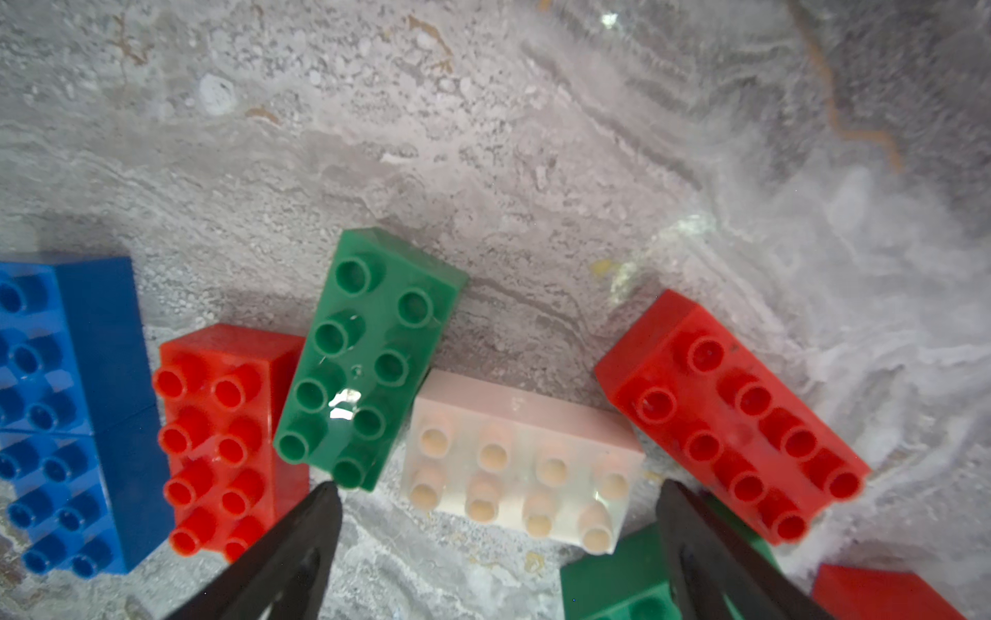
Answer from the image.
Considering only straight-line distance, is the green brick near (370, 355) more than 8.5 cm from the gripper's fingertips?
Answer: No.
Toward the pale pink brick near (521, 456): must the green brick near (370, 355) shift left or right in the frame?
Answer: Right.
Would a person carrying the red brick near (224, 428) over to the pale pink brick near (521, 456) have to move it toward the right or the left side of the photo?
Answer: Right.
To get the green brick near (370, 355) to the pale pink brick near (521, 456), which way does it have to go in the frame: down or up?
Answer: Down.
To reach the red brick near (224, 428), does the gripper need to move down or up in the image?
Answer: Up.
